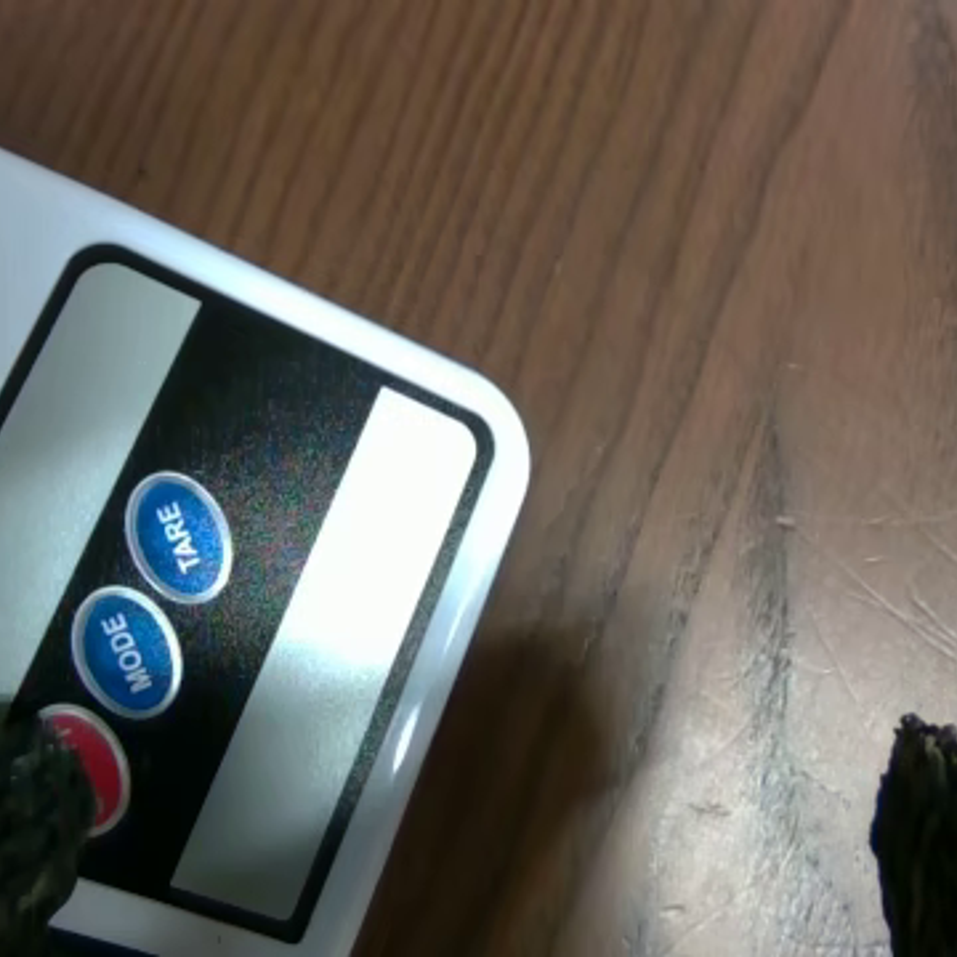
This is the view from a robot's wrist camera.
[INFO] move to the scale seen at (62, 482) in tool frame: left by 0.05 meters, up by 0.03 meters, forward by 0.02 meters
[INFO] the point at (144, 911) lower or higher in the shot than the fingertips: lower
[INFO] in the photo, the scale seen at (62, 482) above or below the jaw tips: above
